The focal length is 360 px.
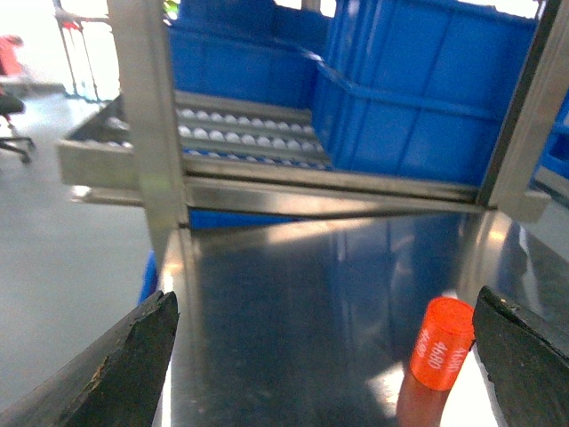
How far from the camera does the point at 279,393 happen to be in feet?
1.127

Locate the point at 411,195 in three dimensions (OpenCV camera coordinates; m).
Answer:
(0.233, -0.048, 0.697)

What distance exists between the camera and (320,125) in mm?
872

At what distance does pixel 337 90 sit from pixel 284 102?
394mm

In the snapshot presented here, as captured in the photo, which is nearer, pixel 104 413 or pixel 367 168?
pixel 104 413

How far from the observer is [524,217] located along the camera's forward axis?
2.577 feet

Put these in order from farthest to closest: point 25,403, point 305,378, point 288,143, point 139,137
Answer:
1. point 288,143
2. point 139,137
3. point 305,378
4. point 25,403

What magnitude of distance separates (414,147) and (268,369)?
1.727 ft

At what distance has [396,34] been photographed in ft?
1.978

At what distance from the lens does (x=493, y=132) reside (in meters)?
0.698

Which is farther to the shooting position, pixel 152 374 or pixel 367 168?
pixel 367 168

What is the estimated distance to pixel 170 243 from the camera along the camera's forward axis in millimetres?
556

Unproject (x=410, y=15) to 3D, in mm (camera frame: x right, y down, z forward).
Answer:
(197, -341, 590)

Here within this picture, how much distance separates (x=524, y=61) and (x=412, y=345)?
20.25 inches

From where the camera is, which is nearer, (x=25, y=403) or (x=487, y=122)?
(x=25, y=403)

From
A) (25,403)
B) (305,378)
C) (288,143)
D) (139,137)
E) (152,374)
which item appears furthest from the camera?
(288,143)

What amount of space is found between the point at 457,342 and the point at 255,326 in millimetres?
218

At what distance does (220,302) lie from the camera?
1.484ft

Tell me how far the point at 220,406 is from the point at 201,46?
3.039 feet

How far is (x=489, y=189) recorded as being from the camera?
2.247 feet

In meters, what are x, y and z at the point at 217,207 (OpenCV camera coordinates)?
(-0.127, -0.021, 0.605)

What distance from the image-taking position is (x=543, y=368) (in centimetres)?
7.3
